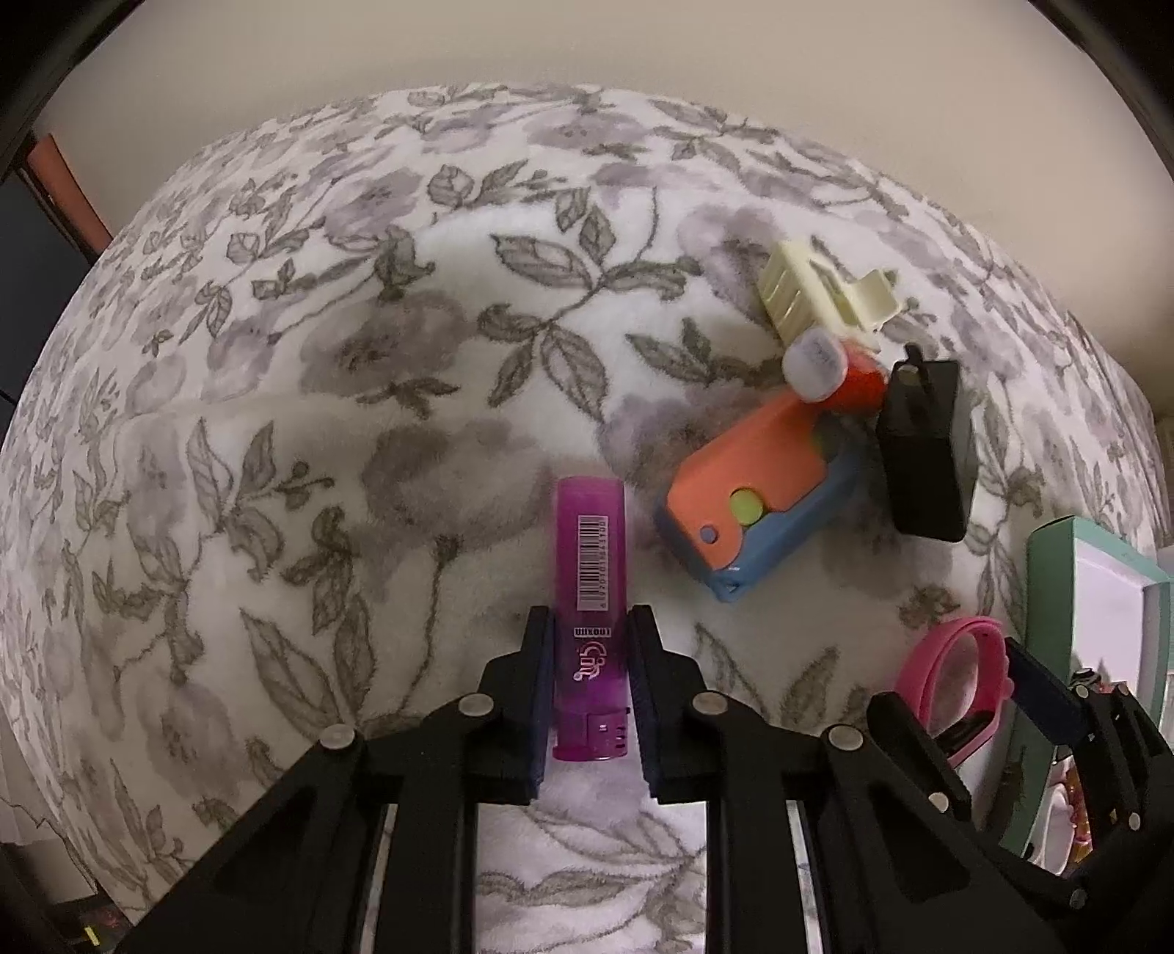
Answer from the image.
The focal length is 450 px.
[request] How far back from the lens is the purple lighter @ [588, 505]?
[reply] Approximately 12.4 cm.
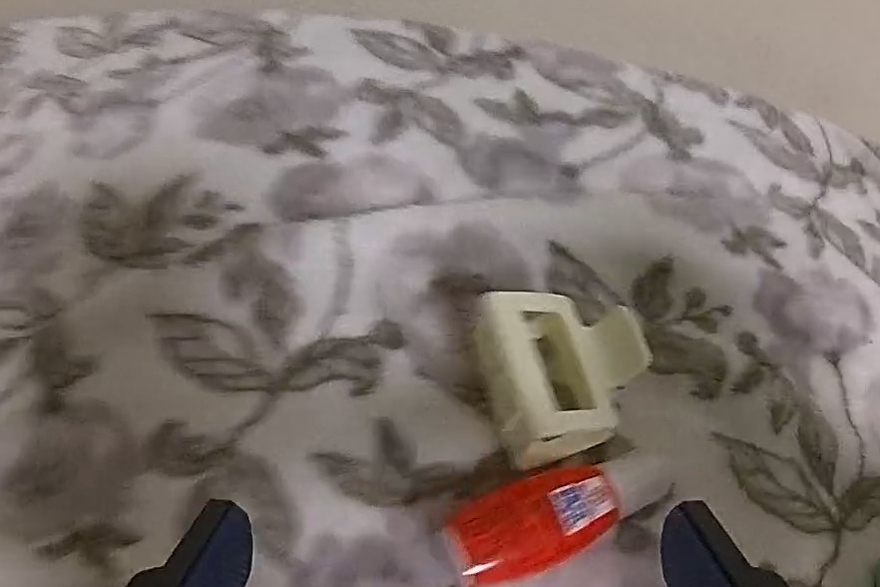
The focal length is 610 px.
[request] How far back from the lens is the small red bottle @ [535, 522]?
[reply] Approximately 16.7 cm.
